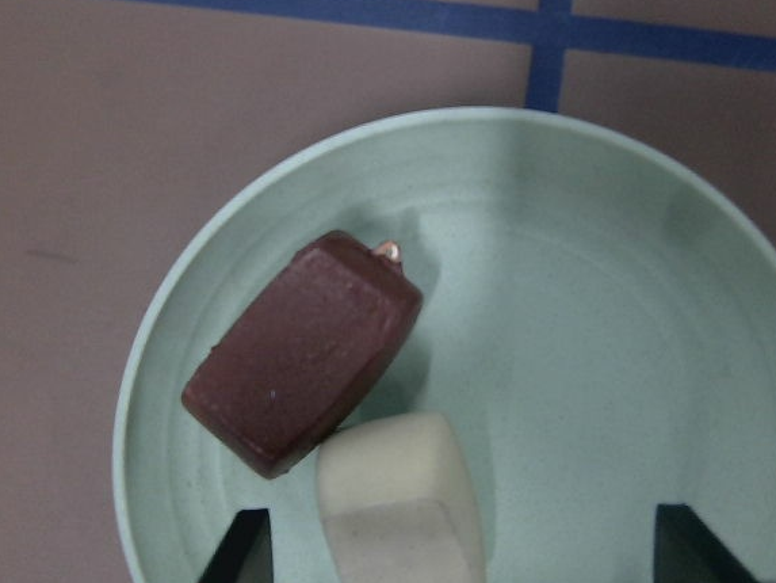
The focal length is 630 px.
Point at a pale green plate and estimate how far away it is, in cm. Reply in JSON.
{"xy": [608, 279], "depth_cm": 18.6}
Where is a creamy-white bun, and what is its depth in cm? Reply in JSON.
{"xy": [400, 510], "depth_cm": 14.5}
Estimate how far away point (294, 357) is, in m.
0.149
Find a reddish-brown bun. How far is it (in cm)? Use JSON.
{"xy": [305, 355], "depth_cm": 14.9}
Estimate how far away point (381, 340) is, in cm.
15.1
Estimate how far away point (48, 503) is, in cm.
20.2
